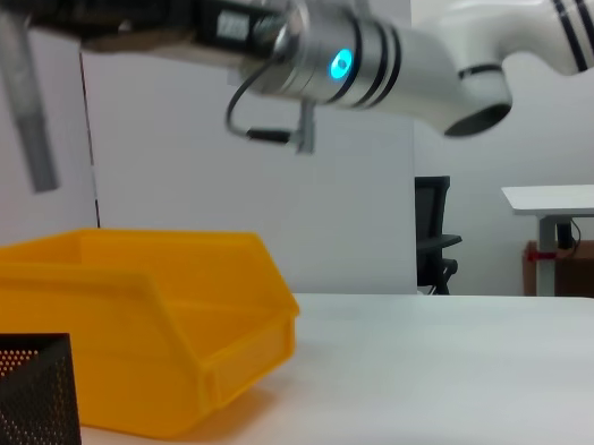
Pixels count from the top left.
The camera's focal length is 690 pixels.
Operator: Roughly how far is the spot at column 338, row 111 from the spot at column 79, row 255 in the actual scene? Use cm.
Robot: The vector from the spot at column 338, row 111 to the spot at column 79, row 255 has a length of 34.5 cm.
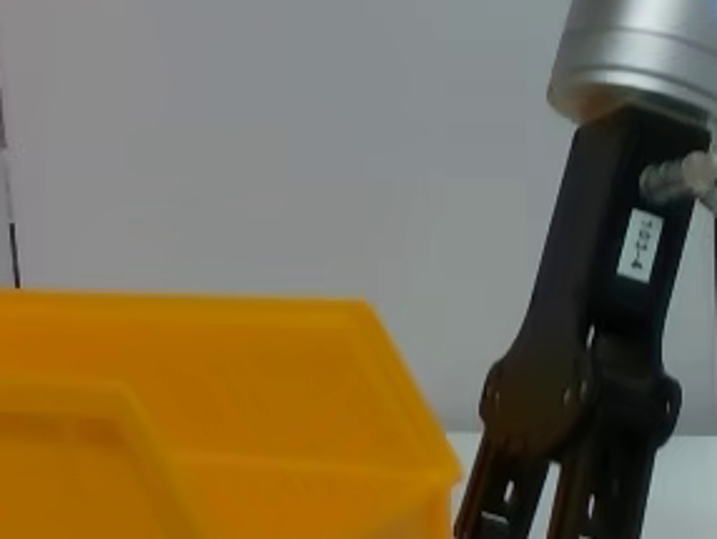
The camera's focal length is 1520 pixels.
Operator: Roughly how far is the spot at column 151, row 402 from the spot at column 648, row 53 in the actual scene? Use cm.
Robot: The vector from the spot at column 151, row 402 to the spot at column 648, row 53 has a length of 24.7 cm.
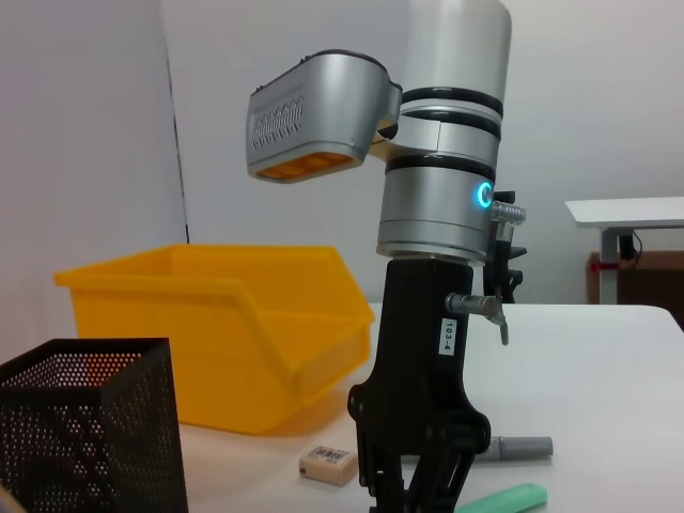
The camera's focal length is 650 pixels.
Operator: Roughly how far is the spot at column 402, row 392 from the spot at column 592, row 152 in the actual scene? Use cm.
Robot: The vector from the spot at column 402, row 392 to the spot at column 592, row 152 has a length of 245.1 cm.
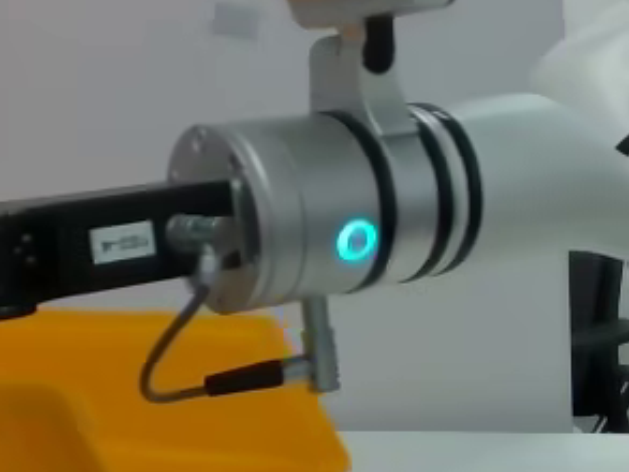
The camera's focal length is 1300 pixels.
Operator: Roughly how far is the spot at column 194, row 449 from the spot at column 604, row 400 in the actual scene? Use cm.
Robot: The vector from the spot at column 194, row 449 to the spot at column 604, row 400 has a length of 124.3 cm.
